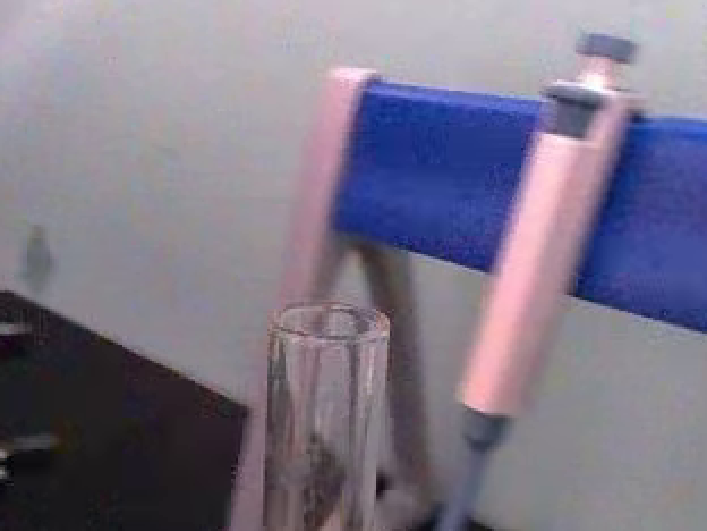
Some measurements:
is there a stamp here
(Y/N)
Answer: N.
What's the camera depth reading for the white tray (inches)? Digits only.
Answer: White tray not visible.
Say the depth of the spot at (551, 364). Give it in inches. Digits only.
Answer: 20
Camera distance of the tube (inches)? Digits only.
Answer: 5
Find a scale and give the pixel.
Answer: No scale visible.
